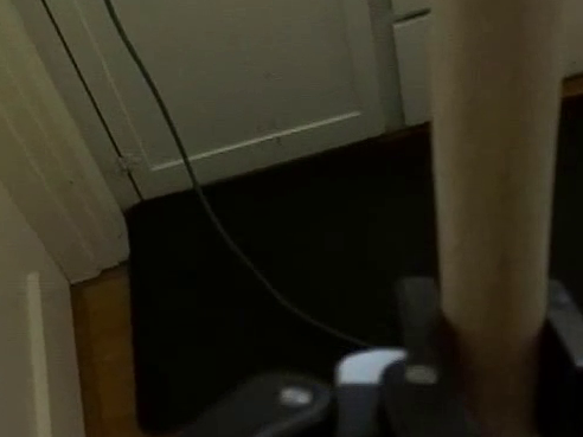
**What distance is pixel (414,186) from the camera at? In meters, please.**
Depth: 1.599 meters.

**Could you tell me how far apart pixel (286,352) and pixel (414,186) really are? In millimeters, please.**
Around 406 millimeters, point to point.

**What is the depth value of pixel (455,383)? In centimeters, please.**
12.6 centimeters or so.

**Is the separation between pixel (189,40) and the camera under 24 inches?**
Nope

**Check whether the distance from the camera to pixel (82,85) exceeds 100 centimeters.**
Yep

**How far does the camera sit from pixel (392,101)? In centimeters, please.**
Depth: 164.3 centimeters.

